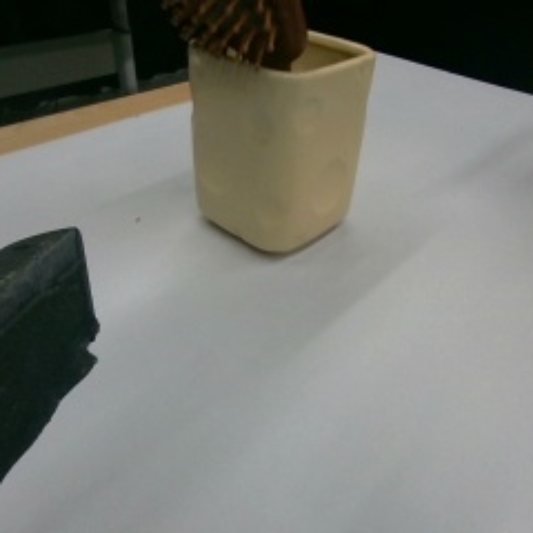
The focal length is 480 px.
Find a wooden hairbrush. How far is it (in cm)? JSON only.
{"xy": [247, 29], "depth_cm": 21.5}
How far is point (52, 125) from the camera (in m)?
0.464
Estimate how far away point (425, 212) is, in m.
0.352
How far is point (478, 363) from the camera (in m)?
0.240
